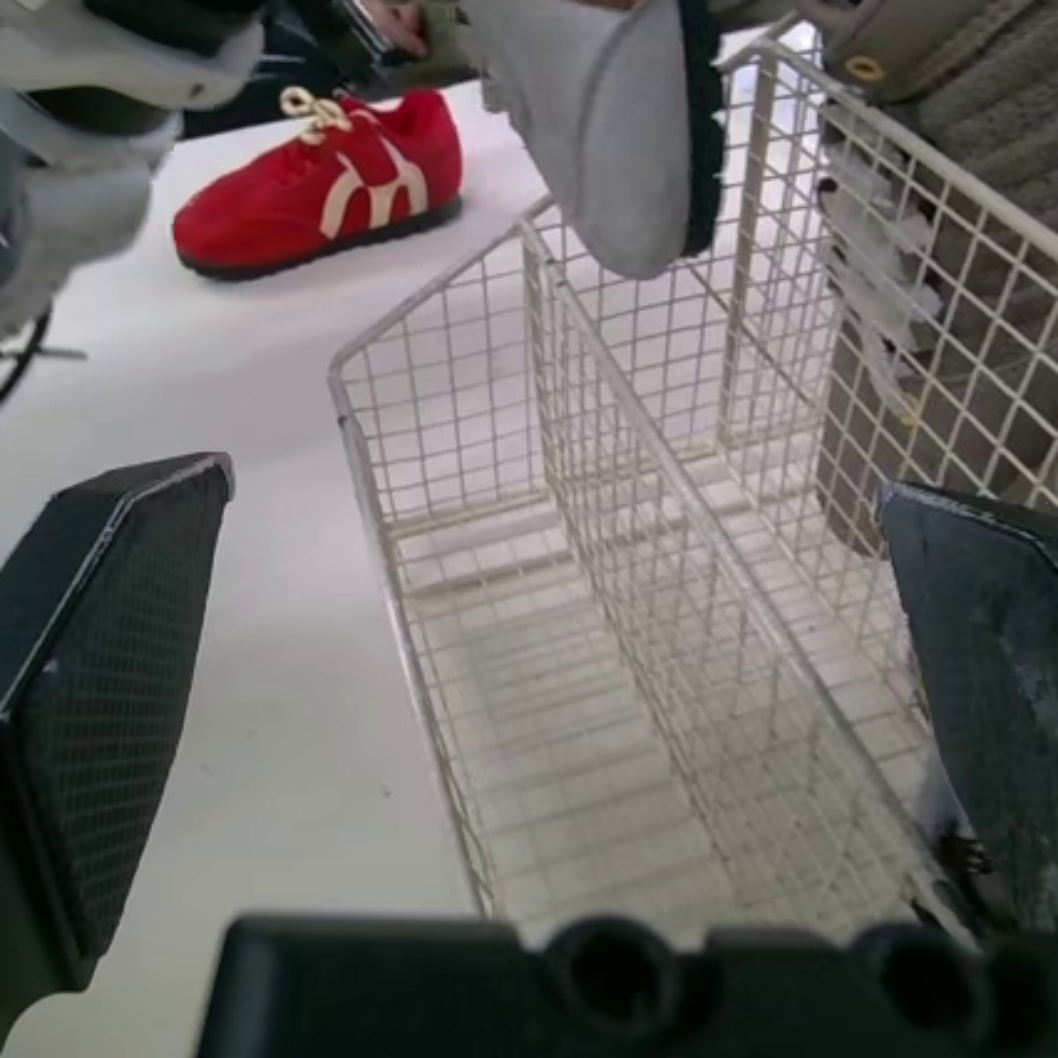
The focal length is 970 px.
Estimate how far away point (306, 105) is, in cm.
51.8
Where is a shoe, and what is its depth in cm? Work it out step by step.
Location: (373, 175)
Opposite edges: (179, 211), (456, 132)
Size in pixels = √((456 − 179)² + (211 − 132)²) = 288 px
Real size ≈ 15.8 cm
Depth = focal length × real size ÷ size in pixels = 970 × 15.8 ÷ 288 = 53.2 cm
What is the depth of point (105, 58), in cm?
18.5
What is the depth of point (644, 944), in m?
0.048
